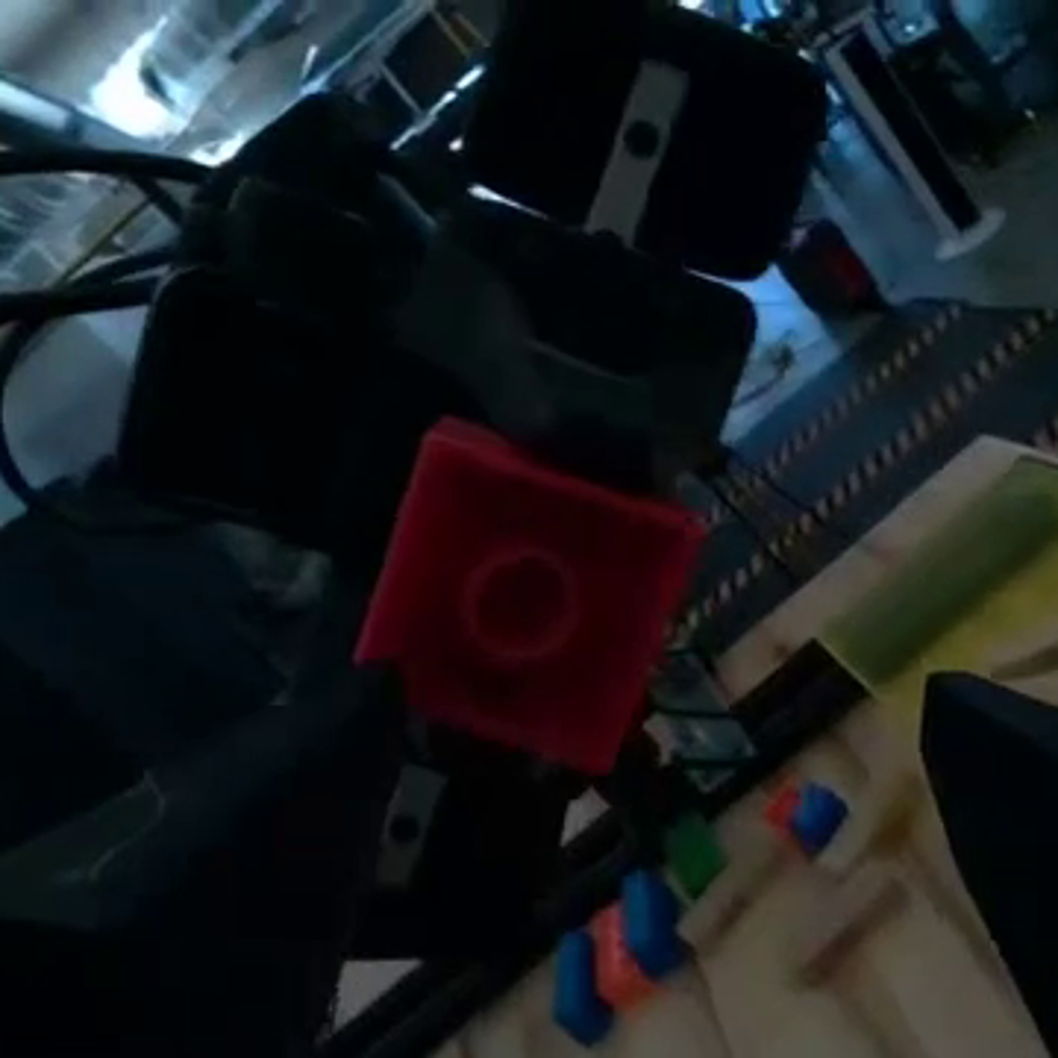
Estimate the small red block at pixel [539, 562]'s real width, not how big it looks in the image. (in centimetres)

3.1 cm

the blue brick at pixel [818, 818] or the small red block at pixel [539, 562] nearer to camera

the small red block

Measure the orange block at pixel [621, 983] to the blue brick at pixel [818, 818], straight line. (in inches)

6.4 in

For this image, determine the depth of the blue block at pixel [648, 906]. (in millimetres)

613 mm

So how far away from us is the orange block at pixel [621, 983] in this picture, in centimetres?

59.7 cm

